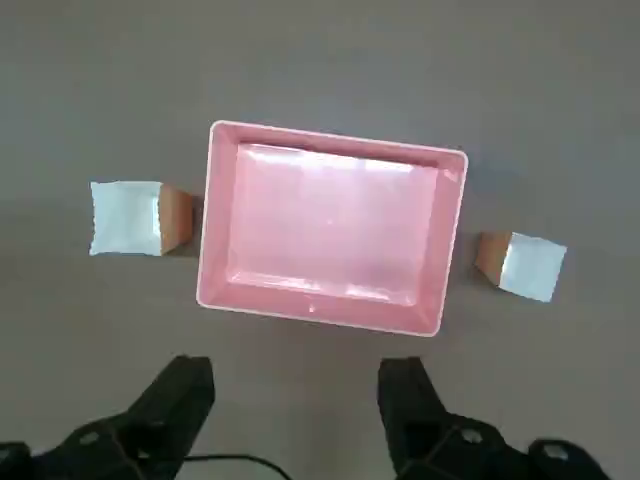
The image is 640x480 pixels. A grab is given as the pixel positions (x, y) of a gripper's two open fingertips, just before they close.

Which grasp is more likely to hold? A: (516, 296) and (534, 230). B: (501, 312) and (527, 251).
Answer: A

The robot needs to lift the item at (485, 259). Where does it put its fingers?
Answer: [[509, 294], [535, 231]]

